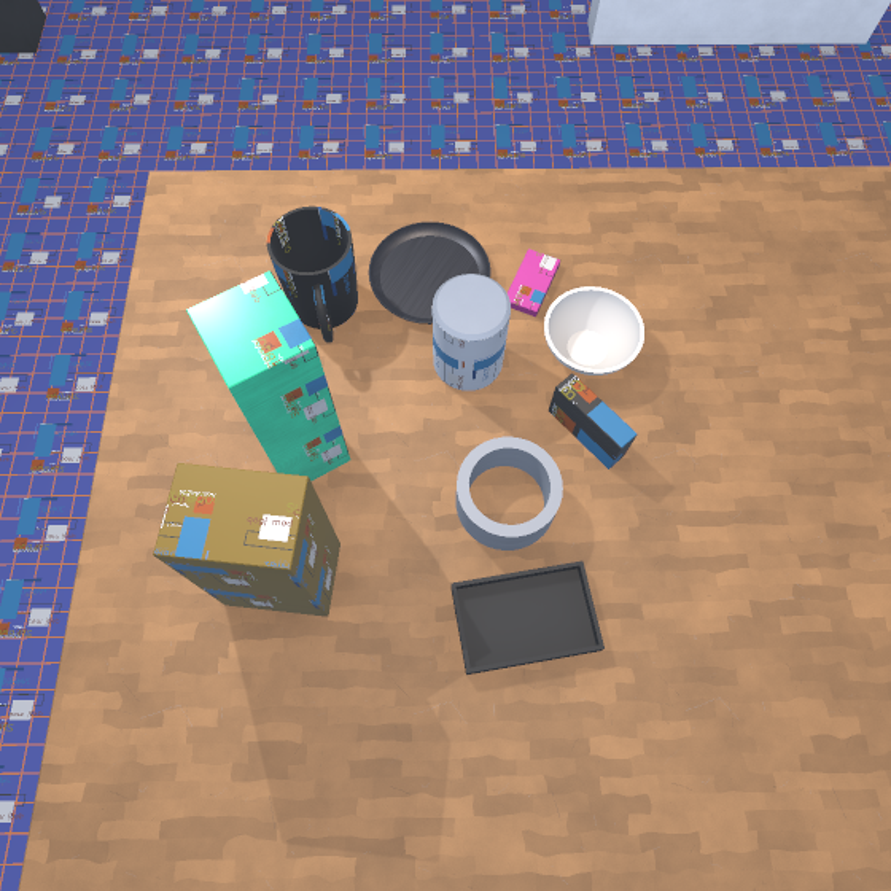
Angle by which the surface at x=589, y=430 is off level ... 89°
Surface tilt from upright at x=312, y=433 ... 0°
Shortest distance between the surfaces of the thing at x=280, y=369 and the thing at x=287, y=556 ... 4.5 centimeters
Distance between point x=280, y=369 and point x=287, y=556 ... 13.5 centimeters
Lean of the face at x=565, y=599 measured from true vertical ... 90°
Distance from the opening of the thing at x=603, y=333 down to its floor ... 3.9 centimeters
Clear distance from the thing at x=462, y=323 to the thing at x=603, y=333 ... 4.1 centimeters
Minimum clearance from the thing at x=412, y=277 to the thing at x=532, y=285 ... 2.2 centimeters
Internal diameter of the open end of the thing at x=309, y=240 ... 7.7 centimeters
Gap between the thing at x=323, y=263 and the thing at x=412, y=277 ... 1.5 centimeters
